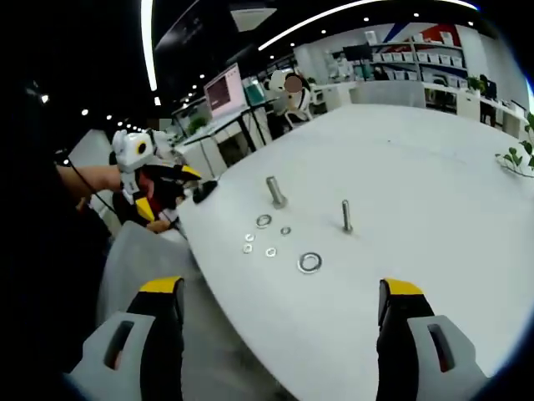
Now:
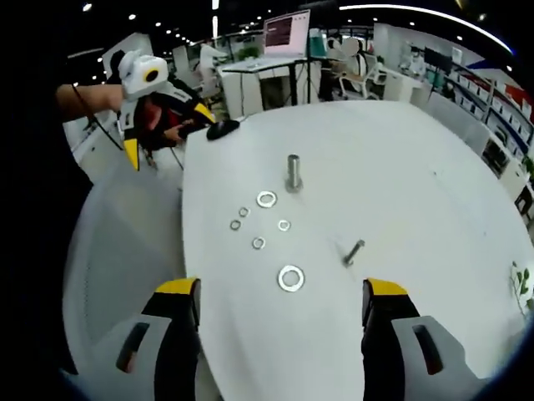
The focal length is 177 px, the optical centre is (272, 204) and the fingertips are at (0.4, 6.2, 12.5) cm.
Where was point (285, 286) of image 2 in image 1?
[307, 270]
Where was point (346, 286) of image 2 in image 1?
[357, 250]
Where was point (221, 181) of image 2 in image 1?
[221, 226]
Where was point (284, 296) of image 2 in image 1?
[311, 278]
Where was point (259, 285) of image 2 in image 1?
[286, 280]
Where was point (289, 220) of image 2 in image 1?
[287, 227]
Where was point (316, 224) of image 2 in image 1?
[309, 219]
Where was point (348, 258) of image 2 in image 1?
[346, 226]
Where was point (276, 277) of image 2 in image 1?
[297, 267]
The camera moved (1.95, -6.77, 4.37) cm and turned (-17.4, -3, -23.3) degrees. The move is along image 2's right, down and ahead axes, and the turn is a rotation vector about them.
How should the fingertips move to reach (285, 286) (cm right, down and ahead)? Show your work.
Same point in image 1: (307, 270)
Lens distortion: small
Corrected for the turn = (307, 270) rotated by (17.4, 3, 23.3) degrees = (297, 225)
Shift in y = 225 - 286 = -61 px
Pixels from centre = 225 - 204 = 21 px
Depth = (focal length * move down - pixels from centre * move ahead) / shift = (177 * (-6.77) - 21 * 4.37) / (-61) = (-1198.29 - 91.77) / (-61) = -1290.06 / (-61) = 21.1 cm
Right of the camera: about 1.6 cm
Down from the camera: about 10.5 cm
From the fingertips = (right, down, depth) - fingertips = (1.6, 10.5, 21.1) - (0.4, 6.2, 12.5) = (1.2, 4.3, 8.6) cm
If I closed now, would that point be between the fingertips? no
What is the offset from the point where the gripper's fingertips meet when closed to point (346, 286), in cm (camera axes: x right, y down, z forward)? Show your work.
Same point in image 1: (357, 250)
Lens distortion: too large to triangulate
Depth by eye: about 19.5 cm
Right of the camera: about 9.4 cm
Down from the camera: about 10.5 cm
From the fingertips = (right, down, depth) - fingertips = (9.4, 10.5, 19.5) - (0.4, 6.2, 12.5) = (9.0, 4.3, 7.0) cm
If I closed now, would that point be between the fingertips? no
